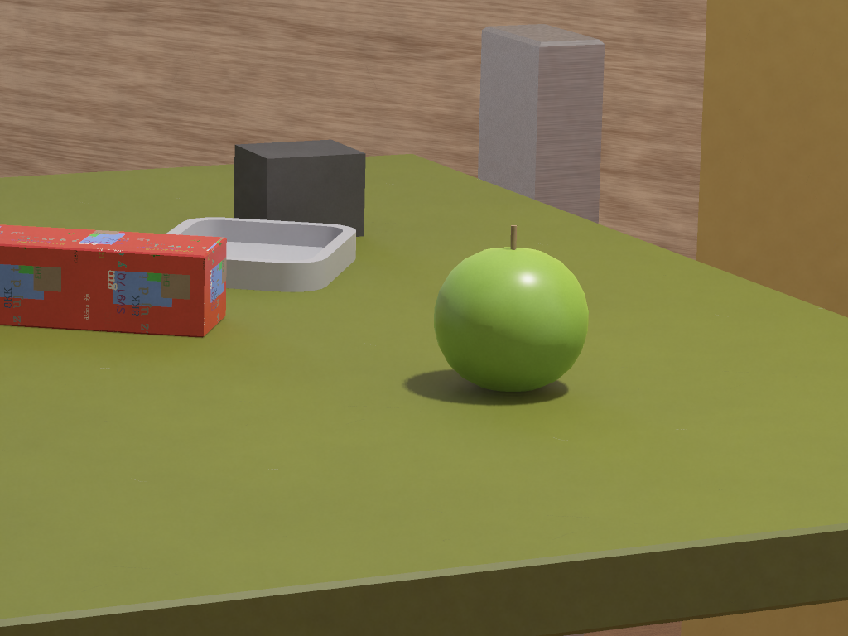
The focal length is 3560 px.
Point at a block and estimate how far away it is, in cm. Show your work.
Location: (301, 183)
Edges: (234, 186), (364, 188)
Size in the image = sqrt((364 - 234)^2 + (188 - 186)^2) = 130 px
Actual size ≈ 6.8 cm
Distance from the camera = focal length * actual size / size in the image = 3560 * 6.8 / 130 = 186.2 cm
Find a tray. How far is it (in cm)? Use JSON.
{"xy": [278, 252], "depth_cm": 176.9}
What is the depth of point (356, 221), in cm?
182.6
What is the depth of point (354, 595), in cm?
122.7
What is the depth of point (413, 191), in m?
1.96
